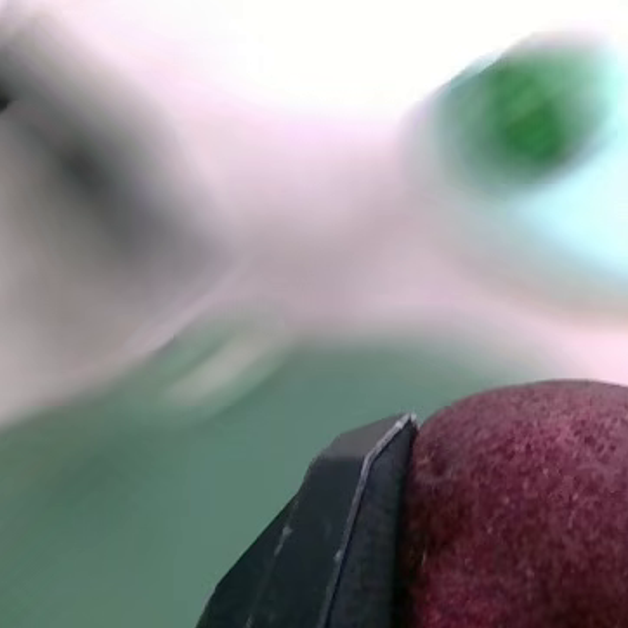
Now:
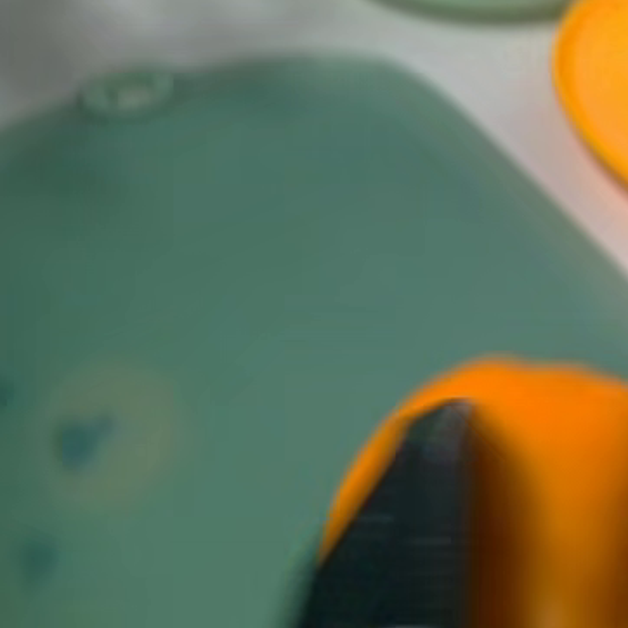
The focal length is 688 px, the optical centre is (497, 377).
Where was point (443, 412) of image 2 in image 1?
on the gripper
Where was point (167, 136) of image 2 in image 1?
[264, 420]
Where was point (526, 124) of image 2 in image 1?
out of view
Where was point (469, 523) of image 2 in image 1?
on the gripper
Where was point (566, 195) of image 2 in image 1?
out of view
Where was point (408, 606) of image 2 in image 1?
on the gripper
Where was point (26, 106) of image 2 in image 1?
[91, 347]
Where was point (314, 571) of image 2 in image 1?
on the gripper
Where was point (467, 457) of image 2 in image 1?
on the gripper
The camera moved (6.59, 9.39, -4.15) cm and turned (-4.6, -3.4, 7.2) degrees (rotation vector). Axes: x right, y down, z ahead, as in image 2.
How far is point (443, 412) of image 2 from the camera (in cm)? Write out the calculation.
Same point in image 1: it moves with the camera, so can't triangulate
Depth by eye ≈ 9.0 cm
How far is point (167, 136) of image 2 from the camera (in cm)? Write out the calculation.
Same point in image 1: (264, 420)
Lens distortion: small
Corrected for the turn = (264, 420) rotated by (4.6, 3.4, -7.2) degrees = (313, 390)
Disparity in y = 390 - 136 = 254 px
Pixels from centre = 390 - 377 = 13 px
Depth = (focal length × move down - pixels from centre × move ahead) / disparity = (688 × 9.39 - 13 × (-4.15)) / 254 = (6460.32 - (-53.95)) / 254 = 6514.27 / 254 = 25.6 cm
